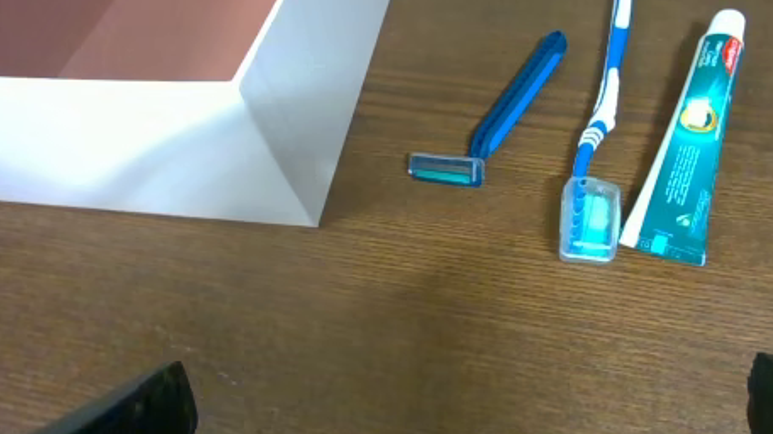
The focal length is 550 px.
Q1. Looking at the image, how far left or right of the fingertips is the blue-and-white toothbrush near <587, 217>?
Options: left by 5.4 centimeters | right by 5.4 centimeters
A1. right by 5.4 centimeters

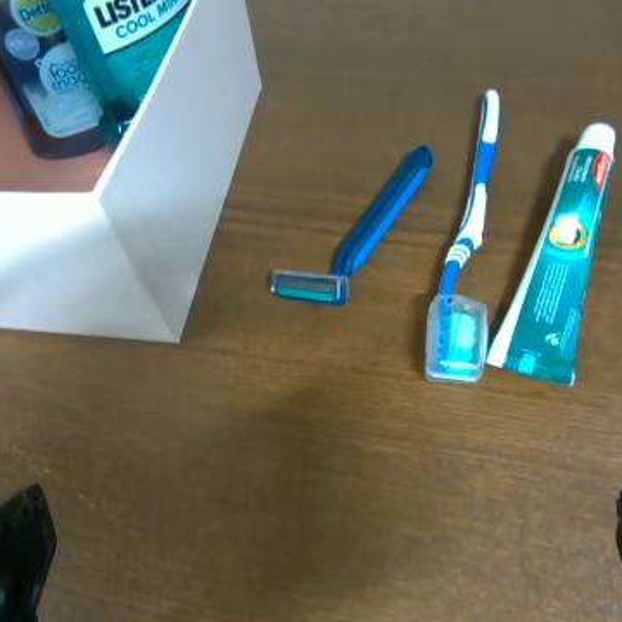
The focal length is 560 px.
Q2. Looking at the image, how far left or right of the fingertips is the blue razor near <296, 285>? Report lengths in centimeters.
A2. left by 1.2 centimeters

